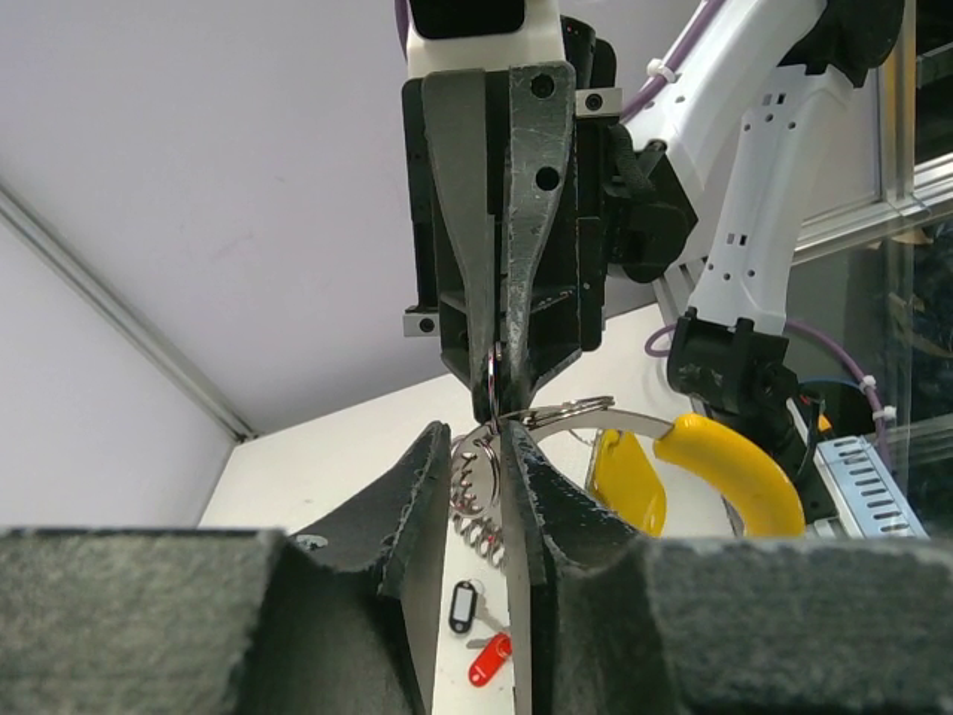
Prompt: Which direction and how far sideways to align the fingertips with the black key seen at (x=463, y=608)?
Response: Left: 1.4 centimeters

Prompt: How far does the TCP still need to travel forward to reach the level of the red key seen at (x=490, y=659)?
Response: Roughly 4.3 centimeters

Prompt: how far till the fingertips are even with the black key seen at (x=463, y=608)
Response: Roughly 8.8 centimeters

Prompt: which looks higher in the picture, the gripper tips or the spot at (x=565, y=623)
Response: The gripper tips

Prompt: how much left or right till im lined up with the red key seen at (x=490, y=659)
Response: Right: 1.1 centimeters

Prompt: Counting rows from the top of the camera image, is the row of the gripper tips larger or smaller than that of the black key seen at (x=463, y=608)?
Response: Smaller

